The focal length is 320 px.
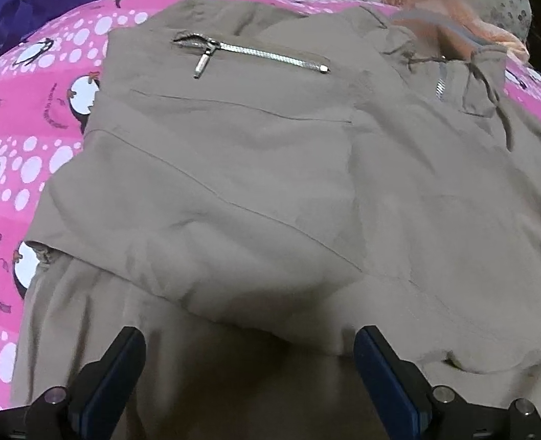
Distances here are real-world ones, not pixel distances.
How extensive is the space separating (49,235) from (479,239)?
226mm

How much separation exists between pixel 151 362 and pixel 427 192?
170mm

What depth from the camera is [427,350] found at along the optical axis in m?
0.127

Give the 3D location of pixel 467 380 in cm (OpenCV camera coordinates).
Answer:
(10.9, 8.4, 13.1)

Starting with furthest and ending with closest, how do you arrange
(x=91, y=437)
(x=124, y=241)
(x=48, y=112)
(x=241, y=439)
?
(x=48, y=112), (x=124, y=241), (x=241, y=439), (x=91, y=437)

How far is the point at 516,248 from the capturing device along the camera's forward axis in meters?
0.149

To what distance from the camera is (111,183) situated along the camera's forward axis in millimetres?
145

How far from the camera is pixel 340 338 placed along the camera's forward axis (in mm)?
129

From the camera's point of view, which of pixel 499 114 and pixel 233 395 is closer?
pixel 233 395

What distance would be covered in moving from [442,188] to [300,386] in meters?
0.135

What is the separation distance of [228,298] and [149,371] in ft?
0.159

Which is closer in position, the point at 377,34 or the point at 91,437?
the point at 91,437

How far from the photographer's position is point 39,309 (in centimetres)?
12.2

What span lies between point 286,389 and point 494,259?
0.442 ft

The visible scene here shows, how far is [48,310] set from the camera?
0.402 ft

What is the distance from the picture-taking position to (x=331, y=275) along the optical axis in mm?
134

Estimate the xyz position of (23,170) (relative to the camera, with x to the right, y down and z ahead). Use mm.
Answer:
(-172, -40, 171)

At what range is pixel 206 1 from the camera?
0.605 ft

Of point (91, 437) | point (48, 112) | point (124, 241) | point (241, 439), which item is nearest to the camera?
point (91, 437)

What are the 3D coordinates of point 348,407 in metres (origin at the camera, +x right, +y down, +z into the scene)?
(0.036, 0.082, 0.119)

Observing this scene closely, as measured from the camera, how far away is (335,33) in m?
0.207

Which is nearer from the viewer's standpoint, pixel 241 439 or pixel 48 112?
pixel 241 439

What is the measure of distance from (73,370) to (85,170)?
0.333 feet
